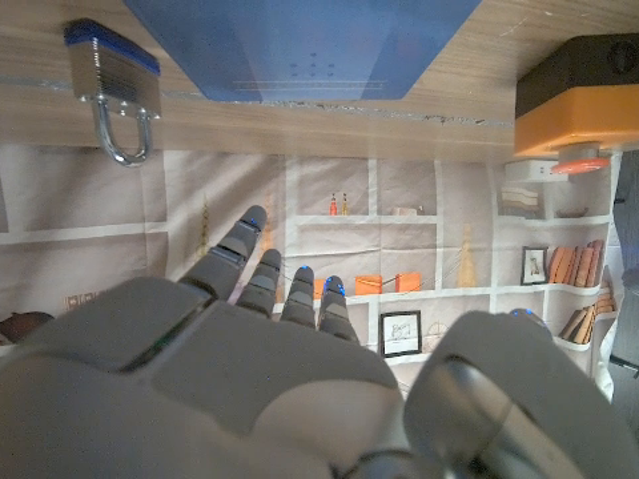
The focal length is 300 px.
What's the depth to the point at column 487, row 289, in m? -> 0.714 meters
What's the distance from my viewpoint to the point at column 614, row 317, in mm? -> 740 millimeters
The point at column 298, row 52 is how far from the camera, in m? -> 0.181 meters
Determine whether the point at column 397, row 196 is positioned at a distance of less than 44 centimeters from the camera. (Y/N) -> N
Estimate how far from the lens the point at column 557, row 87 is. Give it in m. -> 0.221 meters
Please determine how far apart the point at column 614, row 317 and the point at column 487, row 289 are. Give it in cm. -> 37.9 centimeters
